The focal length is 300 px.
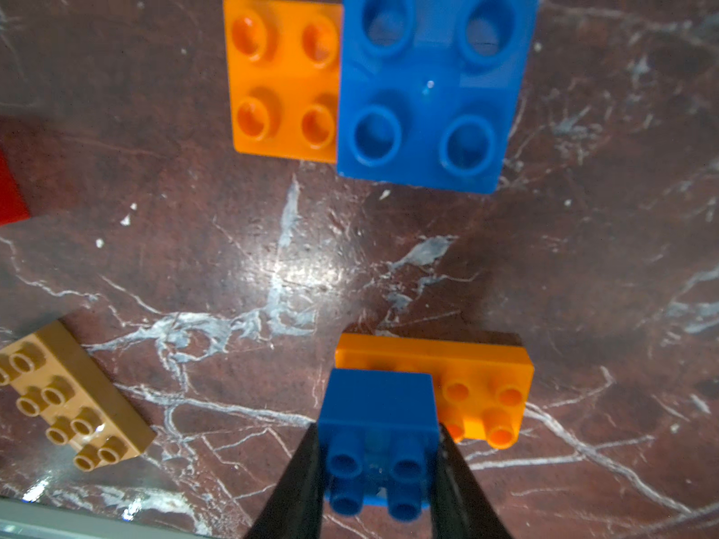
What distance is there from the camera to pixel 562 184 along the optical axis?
8.1cm

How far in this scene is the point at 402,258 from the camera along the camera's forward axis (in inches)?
3.80

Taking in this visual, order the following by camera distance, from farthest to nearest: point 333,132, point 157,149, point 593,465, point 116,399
point 116,399
point 593,465
point 157,149
point 333,132

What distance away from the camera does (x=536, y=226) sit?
0.283ft

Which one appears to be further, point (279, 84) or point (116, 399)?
point (116, 399)

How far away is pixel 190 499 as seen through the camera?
16.5cm

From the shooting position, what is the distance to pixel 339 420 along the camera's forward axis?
0.269 feet

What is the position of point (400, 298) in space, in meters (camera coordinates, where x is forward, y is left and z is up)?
(0.102, -0.014, -0.009)

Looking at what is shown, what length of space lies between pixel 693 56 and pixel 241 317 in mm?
146

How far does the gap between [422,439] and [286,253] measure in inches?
2.60

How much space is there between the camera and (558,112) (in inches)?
2.94

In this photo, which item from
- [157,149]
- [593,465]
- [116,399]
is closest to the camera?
[157,149]

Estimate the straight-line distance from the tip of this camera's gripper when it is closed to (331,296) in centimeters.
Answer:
4.4

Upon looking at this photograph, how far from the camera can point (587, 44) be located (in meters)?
0.07

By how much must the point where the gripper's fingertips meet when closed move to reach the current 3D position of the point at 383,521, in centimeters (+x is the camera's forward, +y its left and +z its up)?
(5.2, -0.7, -6.5)

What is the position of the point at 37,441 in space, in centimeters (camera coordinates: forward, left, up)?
(16.6, 16.5, -8.2)

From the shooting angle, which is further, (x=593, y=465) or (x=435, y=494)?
(x=593, y=465)

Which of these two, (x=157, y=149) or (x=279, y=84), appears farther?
(x=157, y=149)

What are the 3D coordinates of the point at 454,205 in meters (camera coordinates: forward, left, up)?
(0.088, -0.028, 0.018)

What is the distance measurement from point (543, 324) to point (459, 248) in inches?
1.48

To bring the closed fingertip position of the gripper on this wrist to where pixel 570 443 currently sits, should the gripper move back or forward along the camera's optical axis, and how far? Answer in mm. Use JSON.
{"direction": "forward", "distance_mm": 18}

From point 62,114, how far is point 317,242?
0.280ft

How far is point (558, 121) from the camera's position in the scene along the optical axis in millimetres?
76

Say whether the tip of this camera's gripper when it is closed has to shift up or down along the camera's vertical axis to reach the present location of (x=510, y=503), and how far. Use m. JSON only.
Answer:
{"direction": "down", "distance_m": 0.047}

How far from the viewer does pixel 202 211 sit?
0.333ft

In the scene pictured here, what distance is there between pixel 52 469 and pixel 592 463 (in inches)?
10.43
